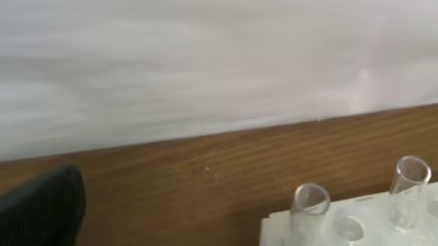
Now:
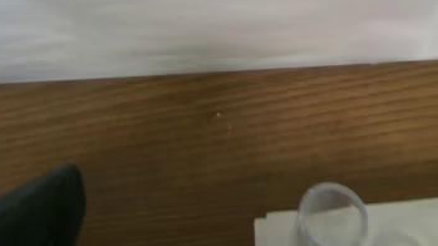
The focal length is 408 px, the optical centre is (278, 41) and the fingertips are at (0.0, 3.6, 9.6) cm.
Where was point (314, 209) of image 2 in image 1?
[301, 201]
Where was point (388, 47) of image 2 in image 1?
[328, 106]
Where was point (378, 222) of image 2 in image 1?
[334, 210]
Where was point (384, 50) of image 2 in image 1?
[325, 109]
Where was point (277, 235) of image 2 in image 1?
[277, 226]
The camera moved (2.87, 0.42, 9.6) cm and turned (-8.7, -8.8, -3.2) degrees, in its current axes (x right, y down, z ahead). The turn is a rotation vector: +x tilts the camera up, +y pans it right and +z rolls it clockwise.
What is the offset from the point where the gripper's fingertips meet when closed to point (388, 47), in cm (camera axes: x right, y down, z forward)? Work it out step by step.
Match in image 1: (328, 106)
Lens distortion: small
Corrected for the turn = (328, 106) rotated by (8.7, 8.8, 3.2) degrees = (390, 49)
Parallax in x = 390 - 388 = 2 px, too small to triangulate
Depth: about 29.3 cm
Right of the camera = (x - centre x) * depth / focal length = (388 - 278) * 29.3 / 408 = 7.9 cm
Down from the camera = (y - centre y) * depth / focal length = (47 - 41) * 29.3 / 408 = 0.4 cm
Offset = (right, down, depth) - fingertips = (7.9, 0.4, 29.3) - (0.0, 3.6, 9.6) = (7.9, -3.2, 19.7) cm
If I closed now, would that point be between the fingertips? no
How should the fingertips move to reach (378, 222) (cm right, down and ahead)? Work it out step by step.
Match in image 1: (334, 210)
Lens distortion: small
Corrected for the turn = (334, 210) rotated by (8.7, 8.8, 3.2) degrees = (387, 150)
Parallax in y = 150 - 222 = -72 px
Pixels from centre = 150 - 41 = 109 px
Depth = (focal length * move down - pixels from centre * move ahead) / parallax = (408 * 0.42 - 109 * 9.6) / (-72) = (171.36 - 1046.4) / (-72) = -875.04 / (-72) = 12.2 cm
Right of the camera = (x - centre x) * depth / focal length = (378 - 278) * 12.2 / 408 = 3.0 cm
Down from the camera = (y - centre y) * depth / focal length = (222 - 41) * 12.2 / 408 = 5.4 cm
Offset = (right, down, depth) - fingertips = (3.0, 5.4, 12.2) - (0.0, 3.6, 9.6) = (3.0, 1.8, 2.6) cm
If I closed now, would that point be between the fingertips? no
